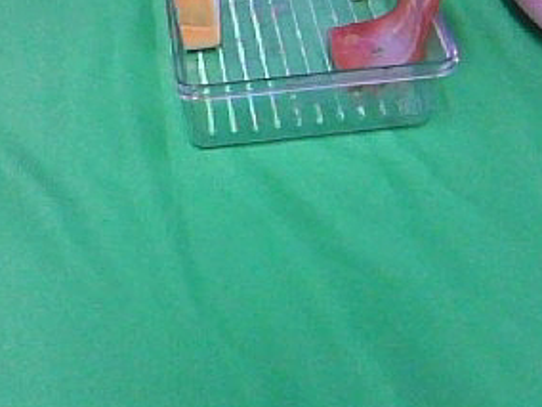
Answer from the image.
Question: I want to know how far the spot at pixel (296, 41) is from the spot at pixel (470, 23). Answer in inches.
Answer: ~3.9 inches.

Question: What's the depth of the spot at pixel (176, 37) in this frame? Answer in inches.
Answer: ~18.9 inches.

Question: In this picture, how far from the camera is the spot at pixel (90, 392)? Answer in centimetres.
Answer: ~38.9 centimetres.

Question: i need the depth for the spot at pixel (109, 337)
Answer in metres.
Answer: ~0.403 metres.

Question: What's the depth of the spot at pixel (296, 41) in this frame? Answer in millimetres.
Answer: ~506 millimetres.

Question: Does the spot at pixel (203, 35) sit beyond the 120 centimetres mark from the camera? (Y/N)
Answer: N.

